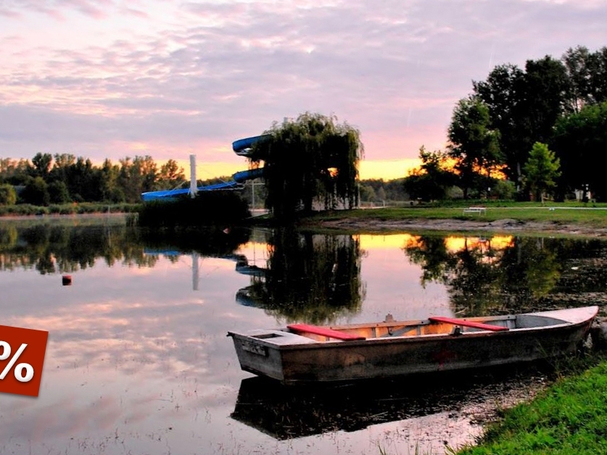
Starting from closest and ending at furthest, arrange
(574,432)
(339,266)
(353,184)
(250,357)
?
1. (574,432)
2. (250,357)
3. (339,266)
4. (353,184)

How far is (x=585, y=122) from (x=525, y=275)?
54471mm

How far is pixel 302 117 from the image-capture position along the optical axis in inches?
2457

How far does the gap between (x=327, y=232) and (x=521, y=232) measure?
12906mm

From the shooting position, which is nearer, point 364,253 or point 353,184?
point 364,253

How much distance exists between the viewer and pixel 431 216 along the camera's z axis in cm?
5814

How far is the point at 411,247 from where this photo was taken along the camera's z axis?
37500mm

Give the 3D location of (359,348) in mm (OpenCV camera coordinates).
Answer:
(819, 1768, 10838)

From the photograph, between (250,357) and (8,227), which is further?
(8,227)

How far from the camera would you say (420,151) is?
3013 inches

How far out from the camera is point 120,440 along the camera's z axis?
9160 mm

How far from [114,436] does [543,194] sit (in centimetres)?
6584

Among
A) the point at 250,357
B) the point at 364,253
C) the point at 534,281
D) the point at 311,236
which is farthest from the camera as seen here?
the point at 311,236

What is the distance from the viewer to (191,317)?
698 inches

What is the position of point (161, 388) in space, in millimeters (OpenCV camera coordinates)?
(-2183, 2480, 11432)

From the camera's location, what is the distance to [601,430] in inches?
299

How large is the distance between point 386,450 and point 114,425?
3616 mm

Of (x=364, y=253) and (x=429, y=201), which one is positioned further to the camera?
(x=429, y=201)

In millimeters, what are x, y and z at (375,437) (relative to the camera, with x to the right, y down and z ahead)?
(888, 2605, 9149)

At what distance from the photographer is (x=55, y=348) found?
1435 centimetres

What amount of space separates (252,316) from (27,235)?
40425mm

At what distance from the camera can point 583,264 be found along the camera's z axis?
26043 millimetres

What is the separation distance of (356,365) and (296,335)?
1232mm
